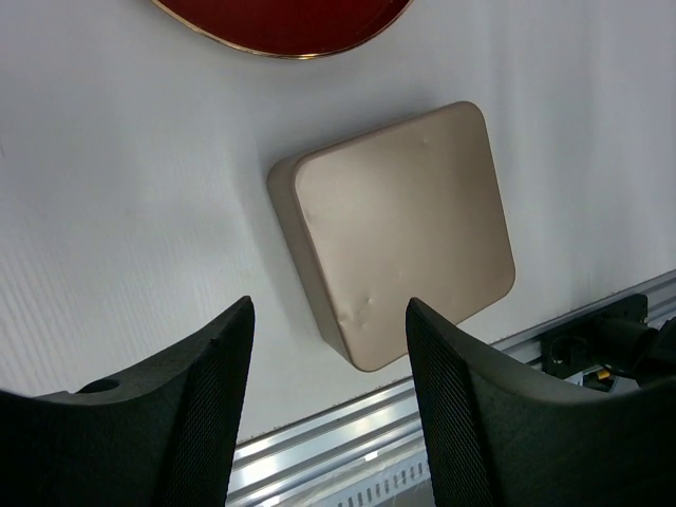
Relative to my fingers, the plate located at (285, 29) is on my left.
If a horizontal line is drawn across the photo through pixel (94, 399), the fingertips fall above it.
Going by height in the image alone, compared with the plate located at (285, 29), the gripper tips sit lower.
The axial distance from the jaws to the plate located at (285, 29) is 271 mm.
